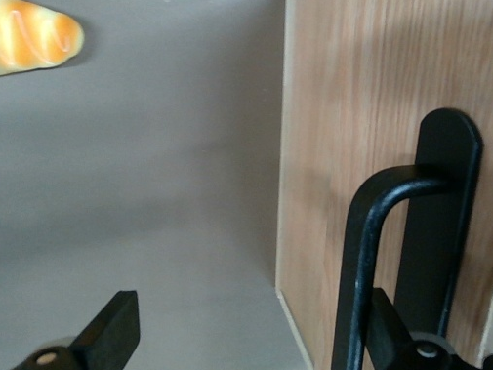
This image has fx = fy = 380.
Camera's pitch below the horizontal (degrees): 66 deg
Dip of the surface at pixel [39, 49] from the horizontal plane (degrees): 22 deg
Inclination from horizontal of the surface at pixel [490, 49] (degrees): 88 deg
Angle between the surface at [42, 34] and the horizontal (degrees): 13 deg
